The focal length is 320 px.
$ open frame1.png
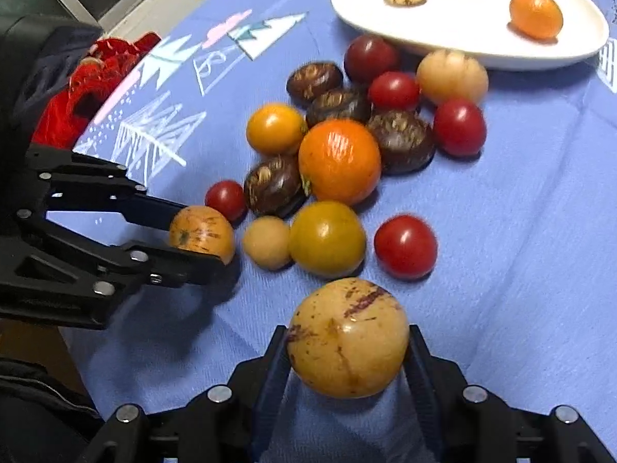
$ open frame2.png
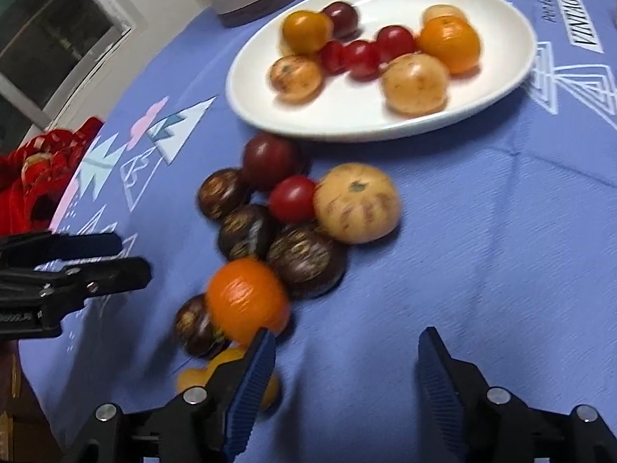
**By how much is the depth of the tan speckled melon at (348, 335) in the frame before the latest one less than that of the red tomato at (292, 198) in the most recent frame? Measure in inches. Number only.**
3.1

